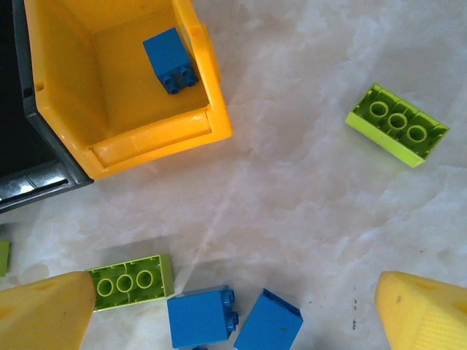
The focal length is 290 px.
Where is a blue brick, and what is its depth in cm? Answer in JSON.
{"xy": [203, 319], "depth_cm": 19.2}
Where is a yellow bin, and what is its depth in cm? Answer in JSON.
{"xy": [103, 100], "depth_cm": 27.1}
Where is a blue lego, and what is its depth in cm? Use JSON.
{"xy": [166, 51], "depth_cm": 24.0}
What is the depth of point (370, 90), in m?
0.220
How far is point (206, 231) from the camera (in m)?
0.237
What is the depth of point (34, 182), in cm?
22.6
